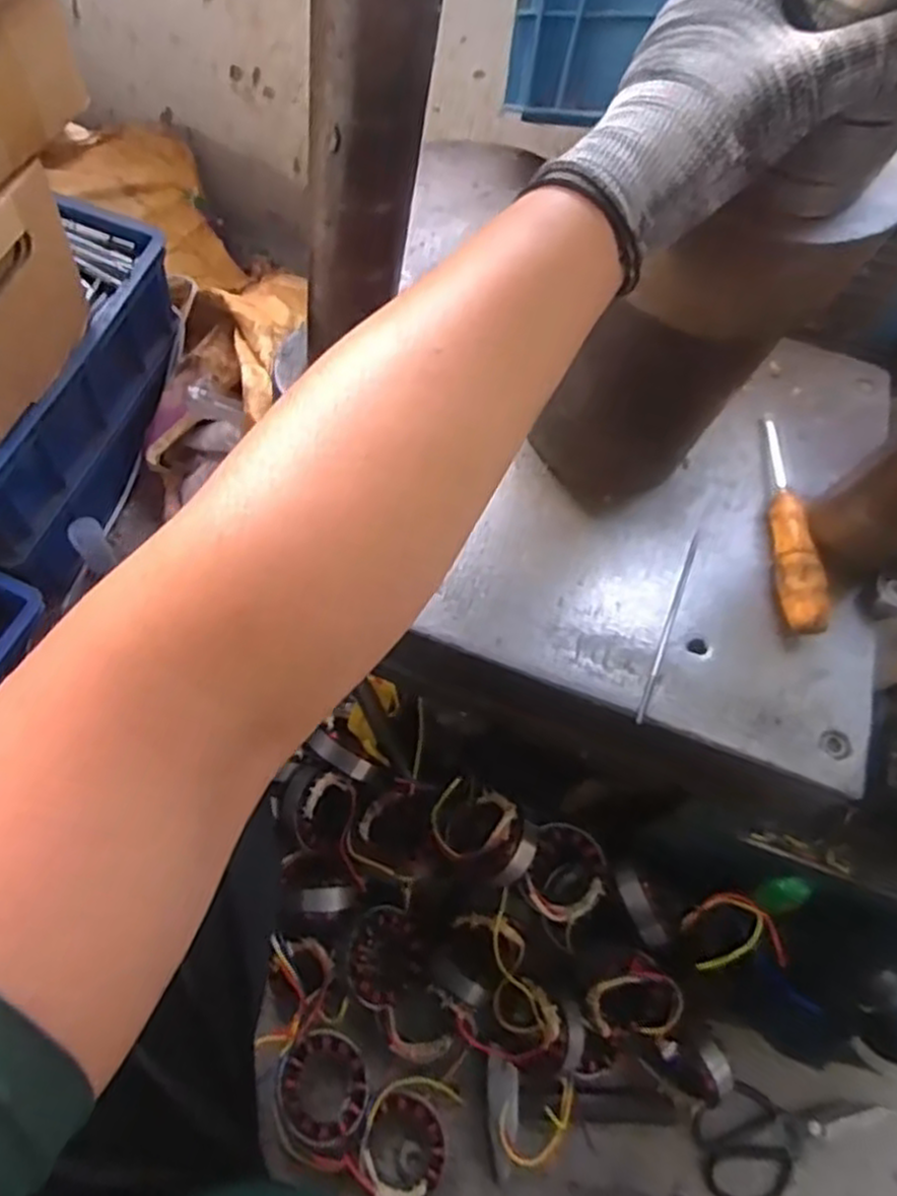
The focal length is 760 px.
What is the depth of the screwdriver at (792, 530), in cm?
56.3
